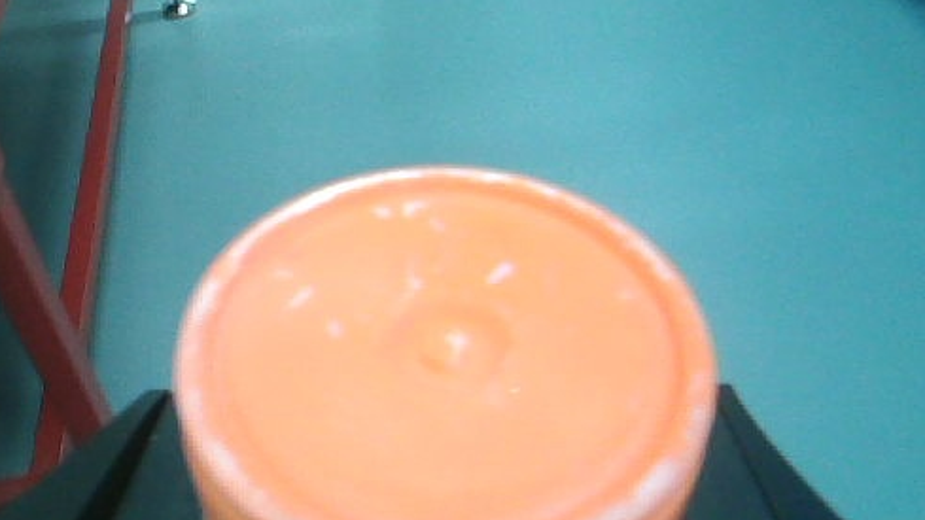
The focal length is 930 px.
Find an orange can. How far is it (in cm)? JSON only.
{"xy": [447, 369], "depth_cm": 8.9}
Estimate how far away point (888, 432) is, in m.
1.29
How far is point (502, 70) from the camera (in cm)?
193.4
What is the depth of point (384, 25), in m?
2.08
